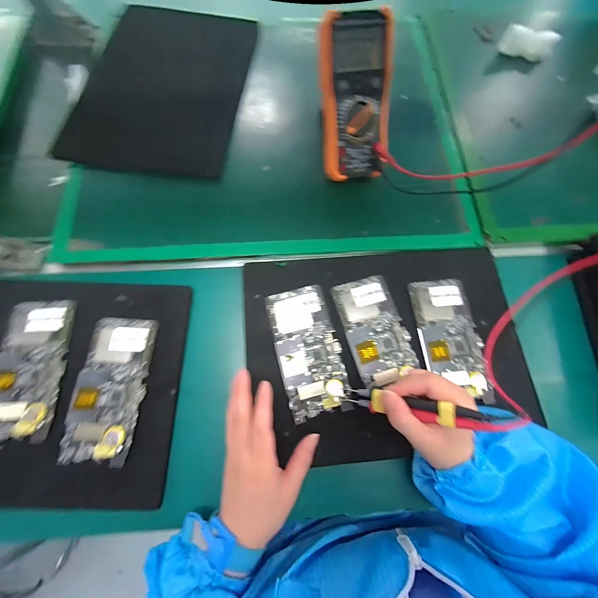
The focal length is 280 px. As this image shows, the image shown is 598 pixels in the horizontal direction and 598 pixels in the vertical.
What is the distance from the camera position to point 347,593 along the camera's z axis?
230 mm

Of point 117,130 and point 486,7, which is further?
point 486,7

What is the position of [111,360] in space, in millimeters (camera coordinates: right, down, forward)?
(-220, 72, 325)

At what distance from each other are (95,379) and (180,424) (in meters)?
0.11

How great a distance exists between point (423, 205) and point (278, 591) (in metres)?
0.46

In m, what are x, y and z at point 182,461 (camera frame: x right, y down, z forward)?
(-0.132, 0.185, 0.316)

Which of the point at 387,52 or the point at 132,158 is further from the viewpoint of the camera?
the point at 132,158

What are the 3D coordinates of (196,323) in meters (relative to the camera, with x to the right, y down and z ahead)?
(-0.132, 0.031, 0.359)

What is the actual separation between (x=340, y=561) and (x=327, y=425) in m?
0.12

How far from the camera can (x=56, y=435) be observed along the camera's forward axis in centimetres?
29.9

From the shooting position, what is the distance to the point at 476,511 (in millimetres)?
249

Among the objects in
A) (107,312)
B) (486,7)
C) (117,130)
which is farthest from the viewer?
(486,7)

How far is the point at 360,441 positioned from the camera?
1.038ft

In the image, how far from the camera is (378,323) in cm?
35.3

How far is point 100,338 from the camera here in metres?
0.33

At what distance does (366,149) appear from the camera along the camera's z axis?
1.233ft

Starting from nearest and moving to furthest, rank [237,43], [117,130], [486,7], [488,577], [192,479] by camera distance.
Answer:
[488,577] < [192,479] < [117,130] < [237,43] < [486,7]

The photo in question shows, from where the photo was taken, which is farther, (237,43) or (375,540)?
(237,43)

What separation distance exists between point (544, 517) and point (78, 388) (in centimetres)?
49.1

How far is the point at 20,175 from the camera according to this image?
17.10 inches

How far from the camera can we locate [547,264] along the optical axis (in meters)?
0.43

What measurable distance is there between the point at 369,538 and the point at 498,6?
172.4cm

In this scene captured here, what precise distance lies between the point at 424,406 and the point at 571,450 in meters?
0.21
